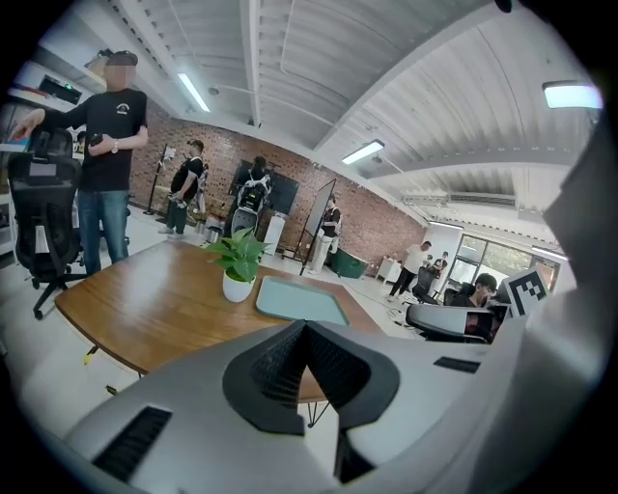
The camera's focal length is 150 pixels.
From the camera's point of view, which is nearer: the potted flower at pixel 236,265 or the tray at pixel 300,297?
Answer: the potted flower
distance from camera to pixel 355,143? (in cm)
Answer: 266.6 cm
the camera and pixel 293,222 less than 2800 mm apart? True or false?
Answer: false
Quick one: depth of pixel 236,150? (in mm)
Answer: 2844 mm
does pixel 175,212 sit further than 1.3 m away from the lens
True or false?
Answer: true
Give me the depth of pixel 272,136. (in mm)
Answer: 2958 mm
